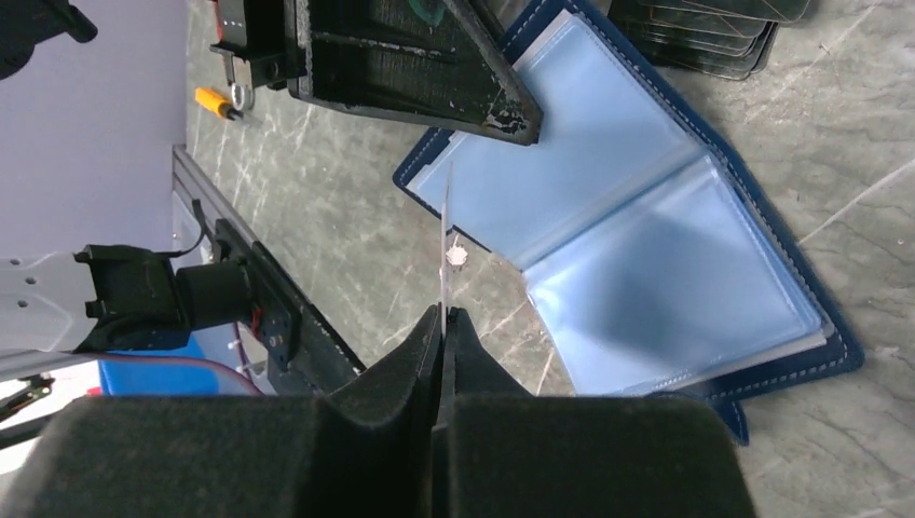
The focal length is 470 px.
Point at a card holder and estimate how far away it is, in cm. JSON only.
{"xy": [687, 310], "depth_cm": 16.2}
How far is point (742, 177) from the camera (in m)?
0.155
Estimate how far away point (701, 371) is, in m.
0.162
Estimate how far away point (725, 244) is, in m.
0.152
